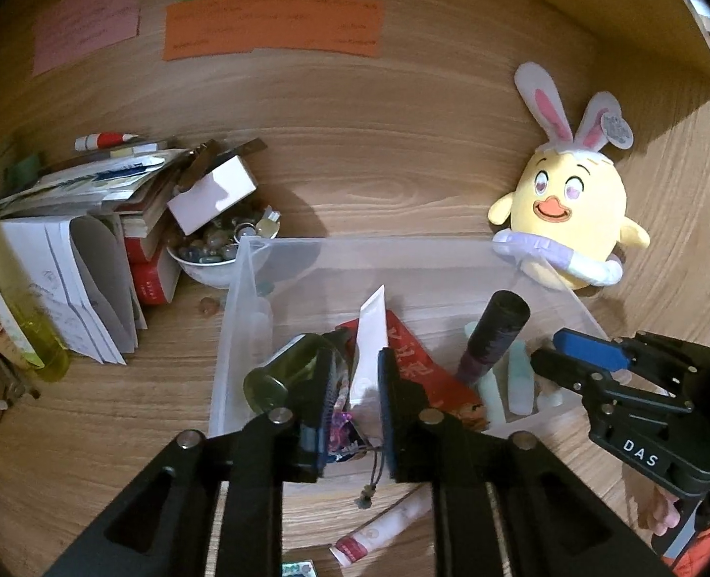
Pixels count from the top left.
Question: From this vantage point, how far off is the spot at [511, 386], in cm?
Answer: 21.2 centimeters

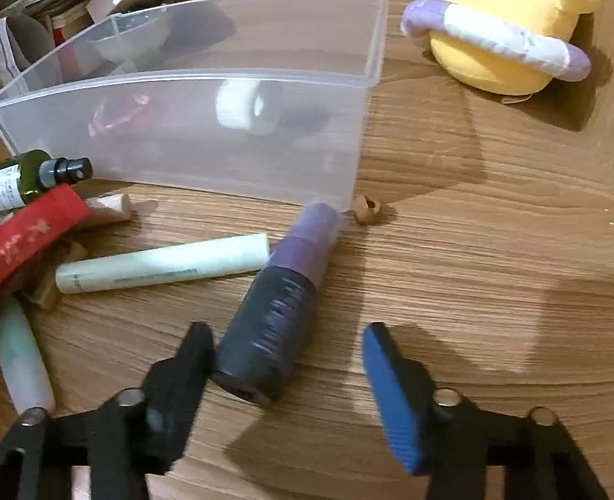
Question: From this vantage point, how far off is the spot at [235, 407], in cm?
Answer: 11.4 centimeters

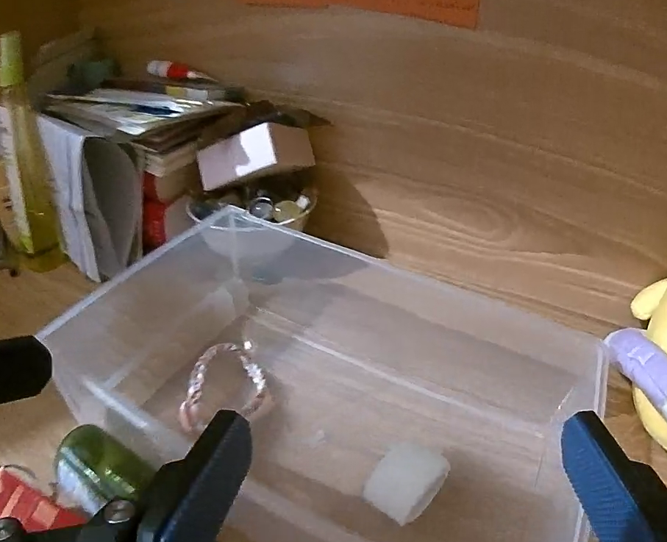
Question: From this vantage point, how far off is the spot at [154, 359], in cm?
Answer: 27.1 centimeters

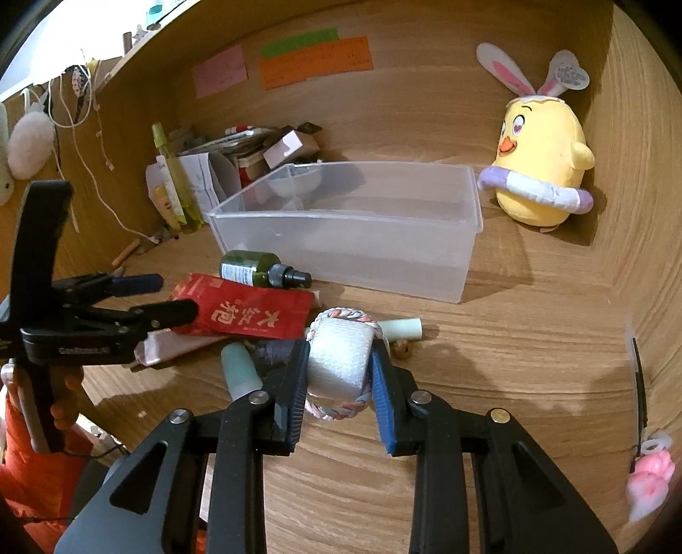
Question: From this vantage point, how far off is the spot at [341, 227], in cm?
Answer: 20.1 centimeters

